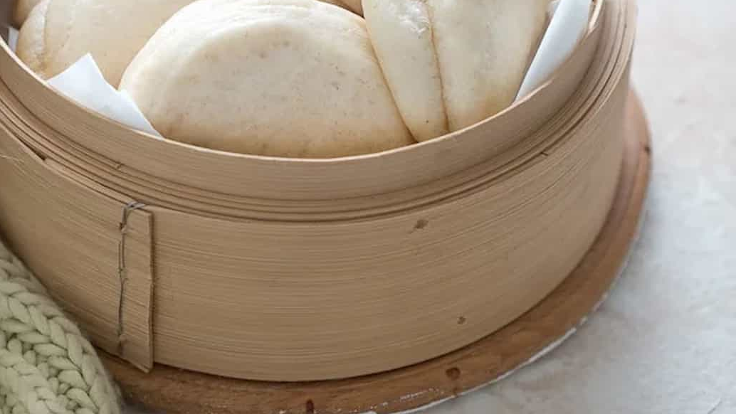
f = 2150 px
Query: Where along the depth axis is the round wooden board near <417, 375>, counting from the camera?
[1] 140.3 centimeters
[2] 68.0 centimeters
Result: 2
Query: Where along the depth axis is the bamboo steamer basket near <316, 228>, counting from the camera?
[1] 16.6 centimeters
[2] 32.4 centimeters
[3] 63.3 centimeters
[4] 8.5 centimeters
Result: 3
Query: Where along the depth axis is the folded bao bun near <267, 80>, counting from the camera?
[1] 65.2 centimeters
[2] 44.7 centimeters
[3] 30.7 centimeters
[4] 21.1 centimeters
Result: 1
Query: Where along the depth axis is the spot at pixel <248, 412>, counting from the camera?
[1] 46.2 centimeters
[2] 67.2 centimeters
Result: 2
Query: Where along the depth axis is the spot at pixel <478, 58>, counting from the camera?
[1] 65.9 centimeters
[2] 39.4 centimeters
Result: 1
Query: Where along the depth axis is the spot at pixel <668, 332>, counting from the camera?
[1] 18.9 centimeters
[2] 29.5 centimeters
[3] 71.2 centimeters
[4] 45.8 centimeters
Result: 3
